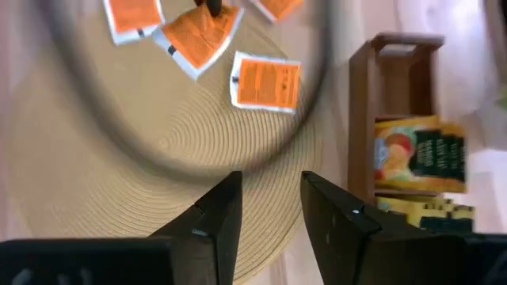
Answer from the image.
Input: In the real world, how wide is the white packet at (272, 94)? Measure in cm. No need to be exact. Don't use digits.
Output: Eight centimetres.
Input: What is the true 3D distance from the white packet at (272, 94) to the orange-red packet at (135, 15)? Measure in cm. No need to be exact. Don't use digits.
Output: Twenty centimetres.
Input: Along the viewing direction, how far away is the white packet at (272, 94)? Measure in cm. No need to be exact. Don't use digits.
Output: Thirty-one centimetres.
